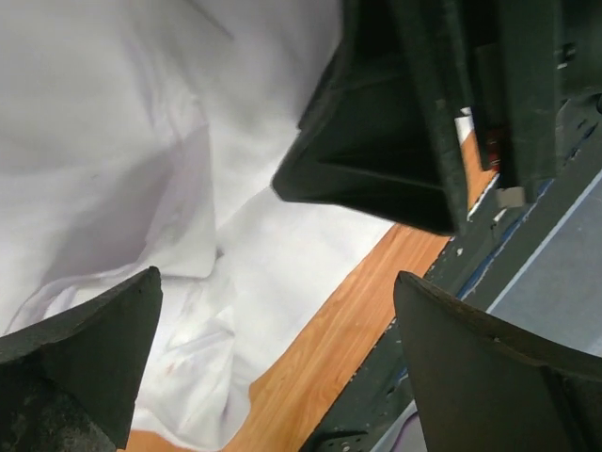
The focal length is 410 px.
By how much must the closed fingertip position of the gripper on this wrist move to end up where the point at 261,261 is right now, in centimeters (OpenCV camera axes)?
(-1.5, 0.2, 9.2)

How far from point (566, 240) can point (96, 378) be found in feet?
1.45

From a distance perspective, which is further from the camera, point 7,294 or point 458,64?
point 7,294

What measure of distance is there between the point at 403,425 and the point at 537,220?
0.974 ft

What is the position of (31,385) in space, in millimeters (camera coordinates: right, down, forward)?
(-47, 28, 67)

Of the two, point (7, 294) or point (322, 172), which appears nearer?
point (322, 172)

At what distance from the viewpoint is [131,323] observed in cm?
11.5

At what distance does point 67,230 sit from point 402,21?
0.546ft

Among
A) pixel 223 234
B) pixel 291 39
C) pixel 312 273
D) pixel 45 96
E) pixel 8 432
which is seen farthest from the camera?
pixel 312 273

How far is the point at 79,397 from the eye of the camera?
0.09 m

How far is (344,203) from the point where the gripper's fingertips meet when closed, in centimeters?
3.9

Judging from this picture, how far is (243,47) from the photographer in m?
0.17

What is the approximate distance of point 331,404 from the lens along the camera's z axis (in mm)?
410

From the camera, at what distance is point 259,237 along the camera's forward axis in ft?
0.76

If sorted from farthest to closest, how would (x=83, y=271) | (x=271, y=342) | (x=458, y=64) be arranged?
1. (x=271, y=342)
2. (x=83, y=271)
3. (x=458, y=64)

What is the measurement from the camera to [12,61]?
0.14 metres

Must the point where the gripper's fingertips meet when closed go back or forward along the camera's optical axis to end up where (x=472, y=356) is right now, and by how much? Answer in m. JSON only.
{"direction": "back", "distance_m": 0.058}

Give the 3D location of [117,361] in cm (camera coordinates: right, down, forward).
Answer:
(-4.9, 3.6, 10.4)

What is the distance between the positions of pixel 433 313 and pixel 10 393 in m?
0.10

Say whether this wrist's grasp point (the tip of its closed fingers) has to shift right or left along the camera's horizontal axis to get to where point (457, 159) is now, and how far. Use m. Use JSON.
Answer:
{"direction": "right", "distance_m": 0.051}

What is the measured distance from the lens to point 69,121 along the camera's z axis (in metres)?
0.15

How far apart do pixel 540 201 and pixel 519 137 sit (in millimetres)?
288

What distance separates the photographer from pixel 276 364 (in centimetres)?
32.9

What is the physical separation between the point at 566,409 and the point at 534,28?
6.8cm

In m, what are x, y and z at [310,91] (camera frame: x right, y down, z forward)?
(0.004, -0.062, 0.189)

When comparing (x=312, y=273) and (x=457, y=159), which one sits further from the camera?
(x=312, y=273)

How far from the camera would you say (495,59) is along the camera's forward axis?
0.10 m
